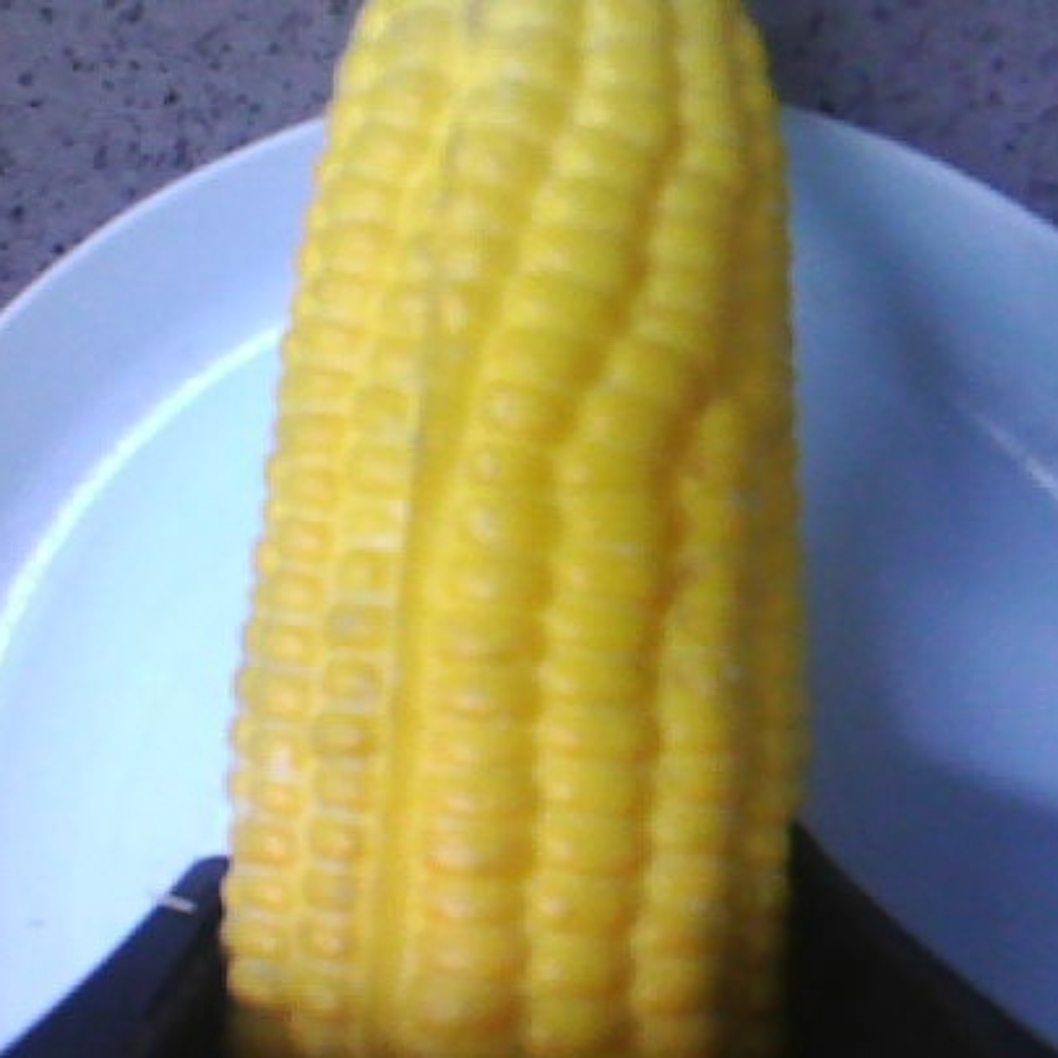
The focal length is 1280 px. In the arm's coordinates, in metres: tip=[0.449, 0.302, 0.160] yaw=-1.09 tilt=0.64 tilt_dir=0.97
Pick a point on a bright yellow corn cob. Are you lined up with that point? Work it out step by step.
Bright yellow corn cob: pixel (522, 717)
Spot straight below the gripper: (514, 947)
Offset right in the picture ≈ 0.010 m
Offset up in the picture ≈ 0.019 m
Picture right, in the arm's axes = (cos(yaw), sin(yaw)) = (cos(-1.09), sin(-1.09)) = (0.462, -0.887)
Picture up, in the arm's axes = (-sin(yaw), cos(yaw)) = (0.887, 0.462)
Move = offset right * picture right + offset up * picture up = 0.010 * (0.462, -0.887) + 0.019 * (0.887, 0.462) = (0.021, 0.000) m
New position = tip + move = (0.449, 0.302) + (0.021, 0.000) = (0.470, 0.302) m
Length of the move = sqrt(0.021^2 + 0.000^2) = 0.021 m
Lined up (within 0.02 m)? 0.021 >= 0.02, so no
